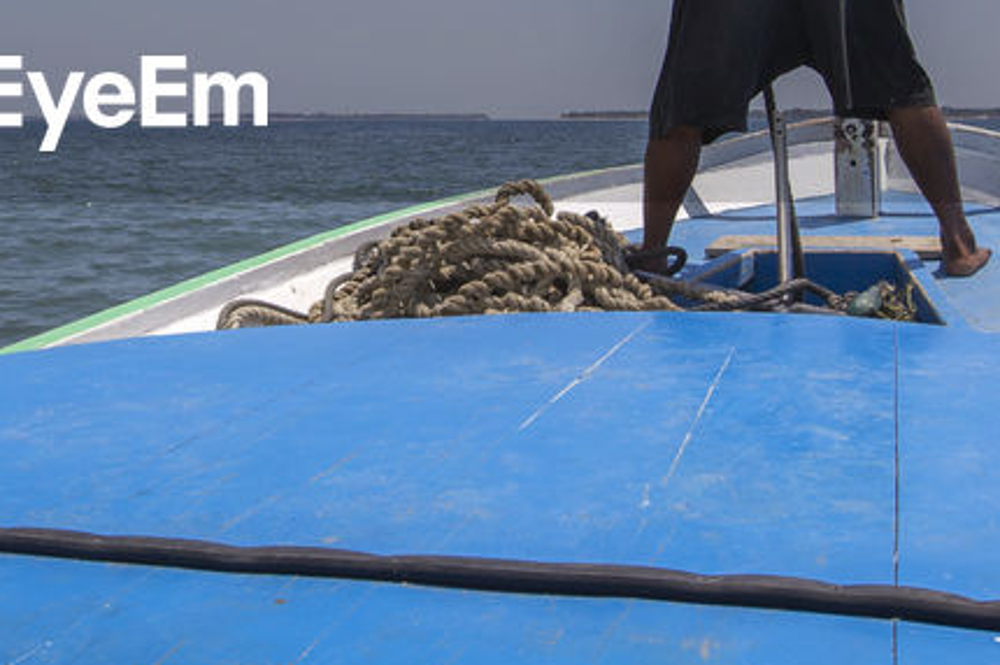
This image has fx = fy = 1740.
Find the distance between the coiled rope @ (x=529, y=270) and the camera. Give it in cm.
438.3

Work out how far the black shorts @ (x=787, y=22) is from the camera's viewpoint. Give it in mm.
4440

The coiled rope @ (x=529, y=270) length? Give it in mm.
1792

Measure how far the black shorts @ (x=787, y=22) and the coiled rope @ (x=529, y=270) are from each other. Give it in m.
0.921

